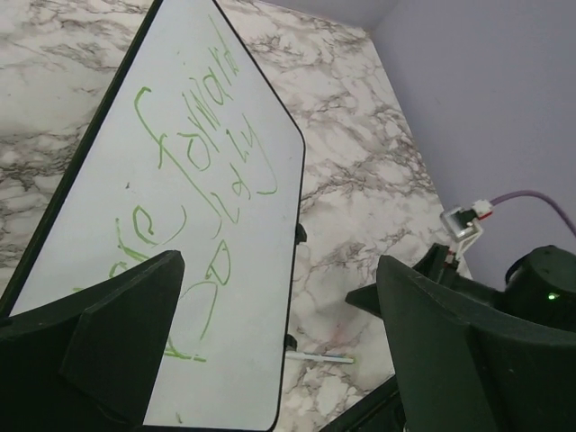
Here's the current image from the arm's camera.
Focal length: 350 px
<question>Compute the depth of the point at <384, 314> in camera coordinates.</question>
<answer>13.5 cm or so.</answer>
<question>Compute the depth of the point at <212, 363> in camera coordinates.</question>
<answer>30.4 cm or so.</answer>
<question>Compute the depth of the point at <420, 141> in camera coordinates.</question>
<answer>84.7 cm or so.</answer>
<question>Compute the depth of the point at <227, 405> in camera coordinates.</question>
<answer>31.3 cm or so.</answer>
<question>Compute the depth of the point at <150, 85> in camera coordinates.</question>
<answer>28.8 cm or so.</answer>
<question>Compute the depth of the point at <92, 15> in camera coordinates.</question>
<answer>45.8 cm or so.</answer>
